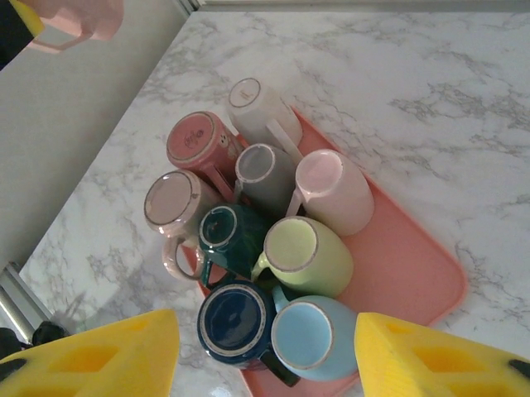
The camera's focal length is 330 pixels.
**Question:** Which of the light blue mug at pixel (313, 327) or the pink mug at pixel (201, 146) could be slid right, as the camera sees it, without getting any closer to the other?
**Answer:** the light blue mug

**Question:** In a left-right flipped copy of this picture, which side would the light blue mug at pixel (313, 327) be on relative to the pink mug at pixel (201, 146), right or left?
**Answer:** left

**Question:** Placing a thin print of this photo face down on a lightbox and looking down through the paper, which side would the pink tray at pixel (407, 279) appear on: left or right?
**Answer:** left

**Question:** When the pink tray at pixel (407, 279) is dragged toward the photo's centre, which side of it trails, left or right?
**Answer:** right

